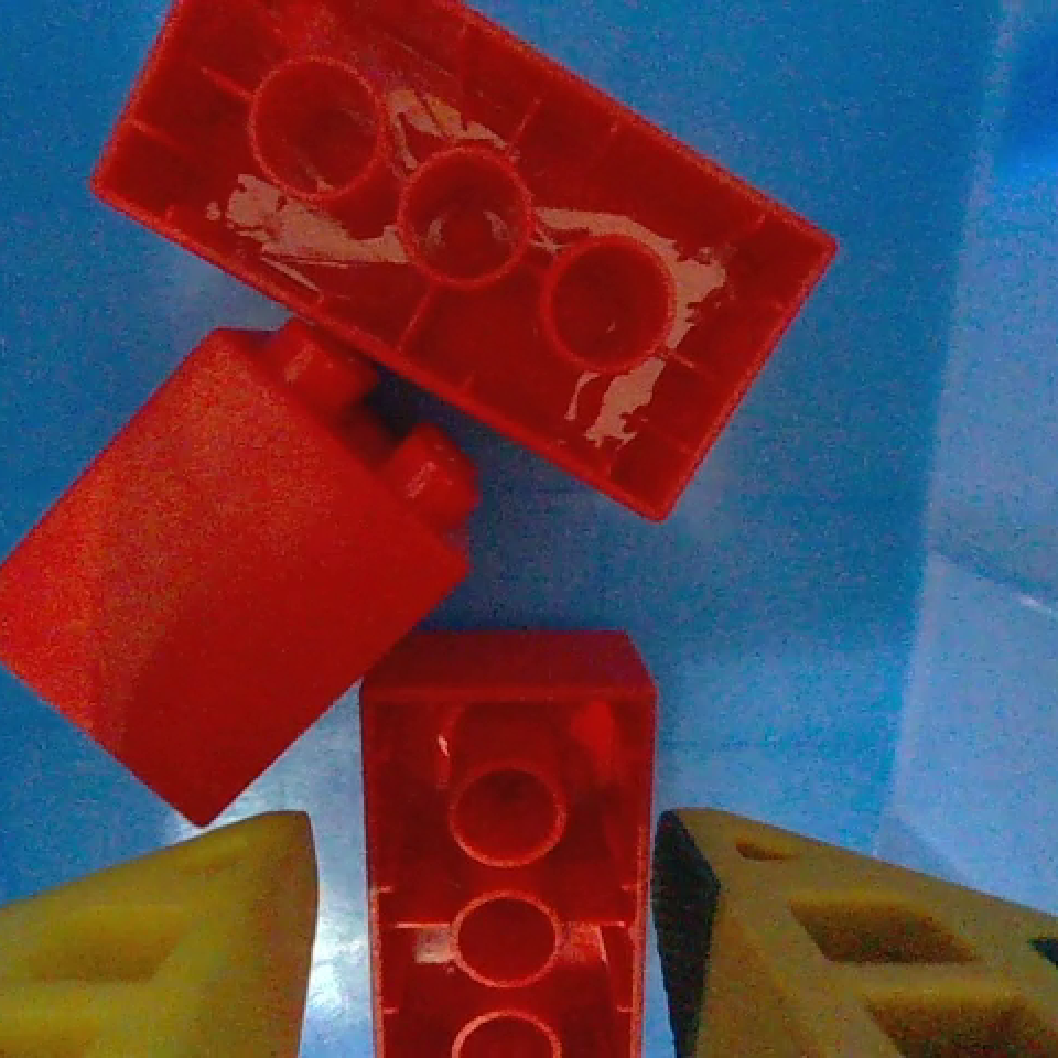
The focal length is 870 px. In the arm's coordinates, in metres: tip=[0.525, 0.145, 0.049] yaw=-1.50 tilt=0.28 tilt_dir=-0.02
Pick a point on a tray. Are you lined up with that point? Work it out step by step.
Tray: at (1012, 331)
Going straight down, the gripper lands at: (485, 846)
Offset right in the picture ≈ 0.060 m
Offset up in the picture ≈ 0.055 m
Picture right, in the arm's axes = (cos(yaw), sin(yaw)) = (cos(-1.50), sin(-1.50)) = (0.071, -0.997)
Picture up, in the arm's axes = (-sin(yaw), cos(yaw)) = (0.997, 0.071)
Move = offset right * picture right + offset up * picture up = 0.060 * (0.071, -0.997) + 0.055 * (0.997, 0.071) = (0.059, -0.056) m
New position = tip + move = (0.525, 0.145) + (0.059, -0.056) = (0.584, 0.089) m
Length of the move = sqrt(0.059^2 + (-0.056)^2) = 0.081 m
Lined up (within 0.02 m)? 0.081 >= 0.02, so no
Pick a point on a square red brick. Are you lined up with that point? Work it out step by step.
Square red brick: at (208, 585)
Going straight down, the gripper lands at: (485, 846)
Offset right in the picture ≈ -0.026 m
Offset up in the picture ≈ 0.032 m
Picture right, in the arm's axes = (cos(yaw), sin(yaw)) = (cos(-1.50), sin(-1.50)) = (0.071, -0.997)
Picture up, in the arm's axes = (-sin(yaw), cos(yaw)) = (0.997, 0.071)
Move = offset right * picture right + offset up * picture up = -0.026 * (0.071, -0.997) + 0.032 * (0.997, 0.071) = (0.030, 0.028) m
New position = tip + move = (0.525, 0.145) + (0.030, 0.028) = (0.555, 0.173) m
Length of the move = sqrt(0.030^2 + 0.028^2) = 0.041 m
Lined up (within 0.02 m)? 0.041 >= 0.02, so no
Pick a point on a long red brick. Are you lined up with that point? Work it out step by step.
Long red brick: at (461, 243)
Going straight down, the gripper lands at: (485, 846)
Offset right in the picture ≈ -0.002 m
Offset up in the picture ≈ 0.063 m
Picture right, in the arm's axes = (cos(yaw), sin(yaw)) = (cos(-1.50), sin(-1.50)) = (0.071, -0.997)
Picture up, in the arm's axes = (-sin(yaw), cos(yaw)) = (0.997, 0.071)
Move = offset right * picture right + offset up * picture up = -0.002 * (0.071, -0.997) + 0.063 * (0.997, 0.071) = (0.063, 0.006) m
New position = tip + move = (0.525, 0.145) + (0.063, 0.006) = (0.588, 0.151) m
Length of the move = sqrt(0.063^2 + 0.006^2) = 0.063 m
Lined up (within 0.02 m)? 0.063 >= 0.02, so no
